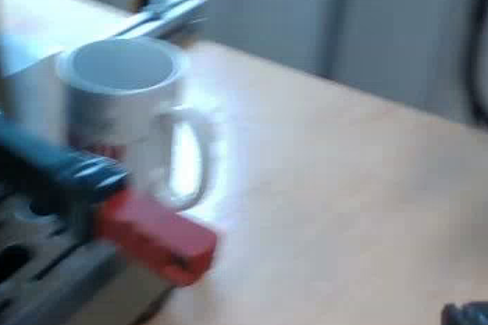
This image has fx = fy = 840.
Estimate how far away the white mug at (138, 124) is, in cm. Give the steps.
True size ~ 9.5 cm
Opposite edges: (66, 135), (205, 115)
Size in the image = sqrt((205 - 66)**2 + (135 - 115)**2) = 140 px
Depth = focal length * true size / size in the image = 840 * 9.5 / 140 = 57.0 cm
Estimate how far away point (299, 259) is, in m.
0.54
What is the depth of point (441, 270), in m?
0.54
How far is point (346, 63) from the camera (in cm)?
137.8
